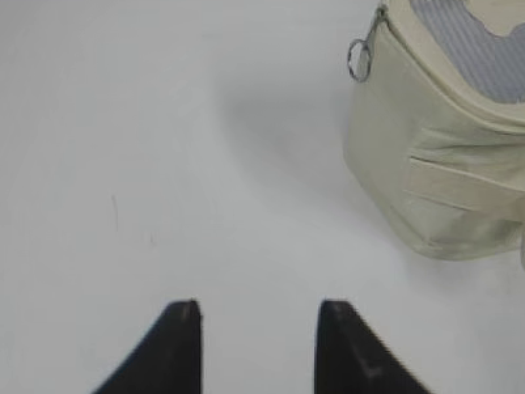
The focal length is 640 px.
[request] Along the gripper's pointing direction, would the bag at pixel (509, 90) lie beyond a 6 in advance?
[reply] Yes
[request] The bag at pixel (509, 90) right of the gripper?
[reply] Yes
